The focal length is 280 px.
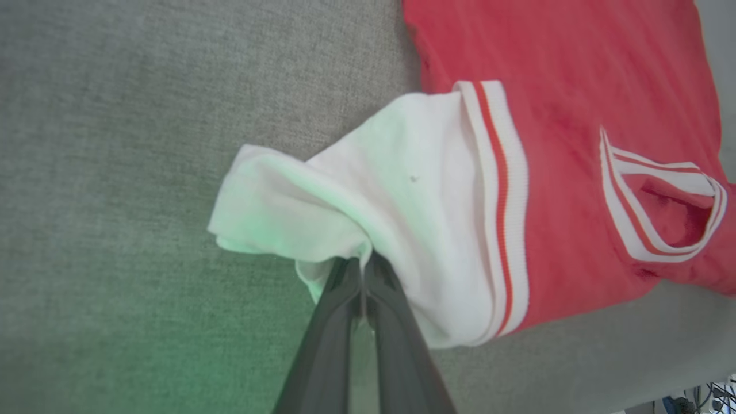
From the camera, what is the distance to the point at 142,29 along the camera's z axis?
0.092 meters

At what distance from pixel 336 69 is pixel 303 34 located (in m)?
0.019

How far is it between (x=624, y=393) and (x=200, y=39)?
312mm

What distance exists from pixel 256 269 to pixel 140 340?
4.1 cm

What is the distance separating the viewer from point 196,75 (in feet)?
0.319

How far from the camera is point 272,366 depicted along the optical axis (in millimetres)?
102

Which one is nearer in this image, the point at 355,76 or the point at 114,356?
the point at 114,356

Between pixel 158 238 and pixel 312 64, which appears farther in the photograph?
pixel 312 64

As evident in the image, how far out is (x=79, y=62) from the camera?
8.4cm

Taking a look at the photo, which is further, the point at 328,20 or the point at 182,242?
the point at 328,20

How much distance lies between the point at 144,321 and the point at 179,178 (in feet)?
0.158

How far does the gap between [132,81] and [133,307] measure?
2.93 inches

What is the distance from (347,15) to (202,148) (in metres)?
0.085

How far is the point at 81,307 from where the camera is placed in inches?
3.24

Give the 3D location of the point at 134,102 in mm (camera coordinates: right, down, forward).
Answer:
(-77, -39, 90)

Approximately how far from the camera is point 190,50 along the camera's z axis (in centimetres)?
9.7

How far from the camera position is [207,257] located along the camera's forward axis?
0.317ft

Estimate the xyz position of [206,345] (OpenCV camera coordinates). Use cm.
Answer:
(-5.5, 4.3, 9.5)

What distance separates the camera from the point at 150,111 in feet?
0.300

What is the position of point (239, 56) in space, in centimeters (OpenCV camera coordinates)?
(-4.8, -6.1, 10.3)

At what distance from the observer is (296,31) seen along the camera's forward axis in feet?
0.369
